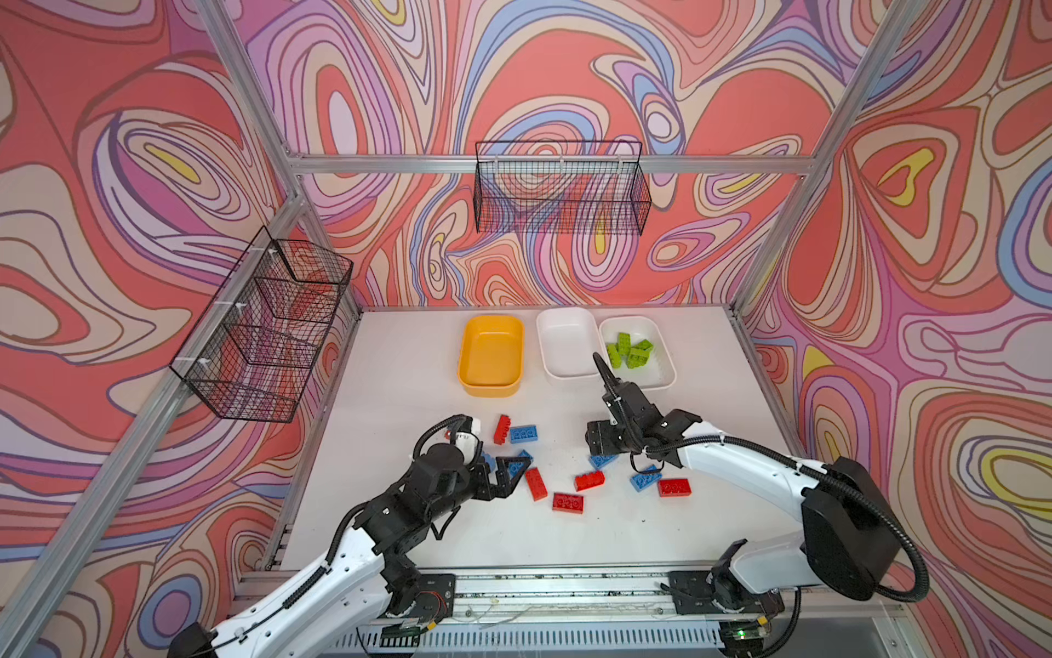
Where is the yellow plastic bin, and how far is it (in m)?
(491, 363), 1.095 m
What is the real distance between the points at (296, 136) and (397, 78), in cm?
26.9
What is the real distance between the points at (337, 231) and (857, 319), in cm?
123.4
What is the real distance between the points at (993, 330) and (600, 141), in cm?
76.5
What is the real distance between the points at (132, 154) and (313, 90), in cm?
38.3
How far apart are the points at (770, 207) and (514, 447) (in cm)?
89.9
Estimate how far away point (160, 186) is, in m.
0.621
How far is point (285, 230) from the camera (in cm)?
86.7
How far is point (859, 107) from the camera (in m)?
0.828
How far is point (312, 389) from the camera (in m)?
1.052
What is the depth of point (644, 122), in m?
0.898
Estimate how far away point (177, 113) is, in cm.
65.2
